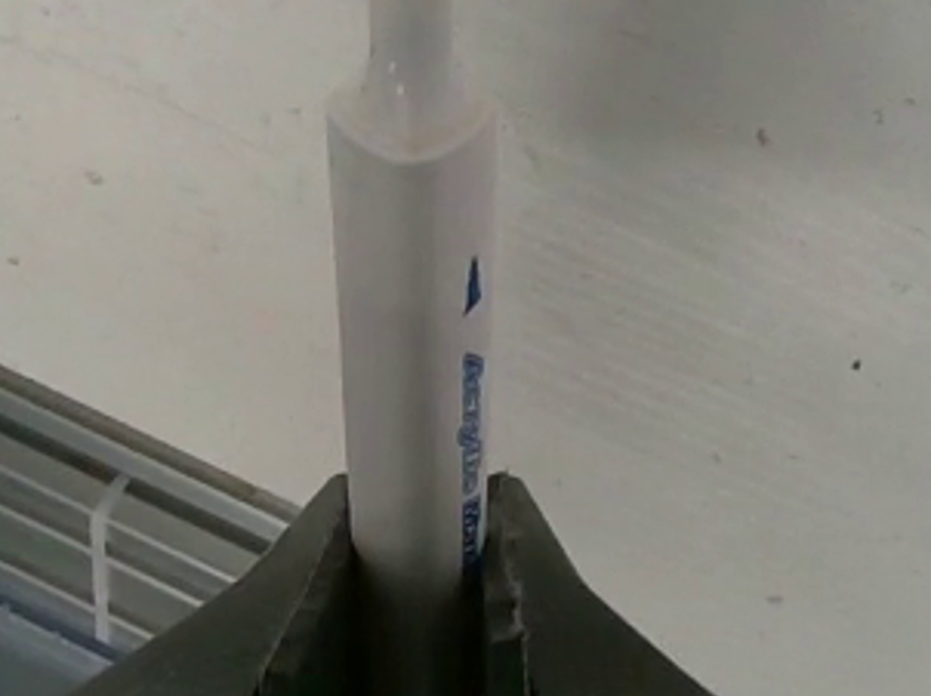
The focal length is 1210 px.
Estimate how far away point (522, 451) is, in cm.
23.7
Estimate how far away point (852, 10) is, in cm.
15.9
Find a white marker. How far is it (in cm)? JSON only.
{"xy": [411, 152], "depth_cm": 8.6}
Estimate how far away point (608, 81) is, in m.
0.178
